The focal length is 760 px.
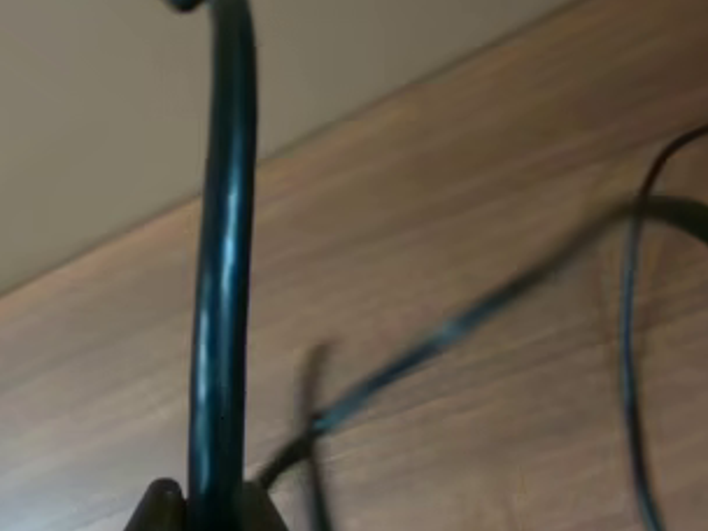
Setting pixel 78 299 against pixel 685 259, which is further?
pixel 78 299

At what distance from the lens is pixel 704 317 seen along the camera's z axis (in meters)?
0.481

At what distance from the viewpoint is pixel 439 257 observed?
21.43 inches

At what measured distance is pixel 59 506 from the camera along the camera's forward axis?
54.3 centimetres

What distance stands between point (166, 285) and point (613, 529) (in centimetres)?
35.3

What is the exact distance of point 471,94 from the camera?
1.954ft

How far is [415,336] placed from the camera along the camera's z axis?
52.5 cm

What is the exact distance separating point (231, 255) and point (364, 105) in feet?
1.784

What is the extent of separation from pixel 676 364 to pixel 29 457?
458mm

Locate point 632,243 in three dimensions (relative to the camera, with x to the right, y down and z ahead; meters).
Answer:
(0.170, -0.015, 0.512)

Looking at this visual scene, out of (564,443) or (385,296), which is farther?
(385,296)

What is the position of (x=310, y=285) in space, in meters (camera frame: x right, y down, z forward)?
(-0.034, 0.014, 0.564)

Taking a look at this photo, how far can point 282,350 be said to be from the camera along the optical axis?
54.7 centimetres

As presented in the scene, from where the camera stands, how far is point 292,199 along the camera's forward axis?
0.603 meters

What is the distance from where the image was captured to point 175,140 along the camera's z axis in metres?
0.572

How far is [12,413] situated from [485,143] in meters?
0.431

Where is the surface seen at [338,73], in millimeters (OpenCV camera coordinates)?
(-14, -146, 577)

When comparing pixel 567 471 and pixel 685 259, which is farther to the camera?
pixel 685 259

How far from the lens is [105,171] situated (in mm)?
572

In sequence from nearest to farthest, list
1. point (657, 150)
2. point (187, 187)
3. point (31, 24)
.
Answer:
point (31, 24) < point (657, 150) < point (187, 187)

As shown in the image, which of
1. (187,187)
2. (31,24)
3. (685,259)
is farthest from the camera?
(187,187)

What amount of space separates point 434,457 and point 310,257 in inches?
6.78

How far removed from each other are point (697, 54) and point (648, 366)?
0.225 meters
